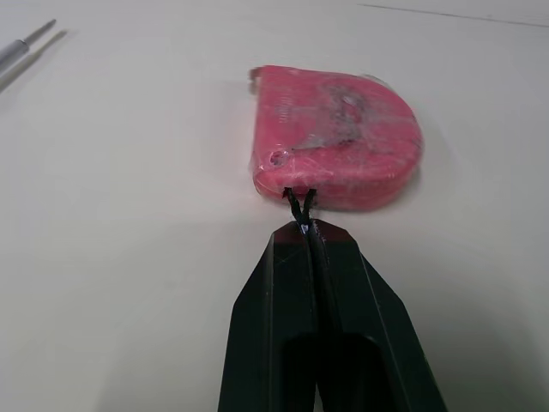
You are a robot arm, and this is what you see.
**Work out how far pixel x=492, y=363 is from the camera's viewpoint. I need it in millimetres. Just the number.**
85

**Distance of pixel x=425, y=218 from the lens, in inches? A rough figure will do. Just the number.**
4

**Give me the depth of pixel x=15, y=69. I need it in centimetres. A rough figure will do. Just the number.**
14

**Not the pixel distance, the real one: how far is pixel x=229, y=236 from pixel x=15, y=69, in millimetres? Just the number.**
126

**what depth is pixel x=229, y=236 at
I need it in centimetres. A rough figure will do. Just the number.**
10

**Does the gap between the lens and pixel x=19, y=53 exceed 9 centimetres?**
yes

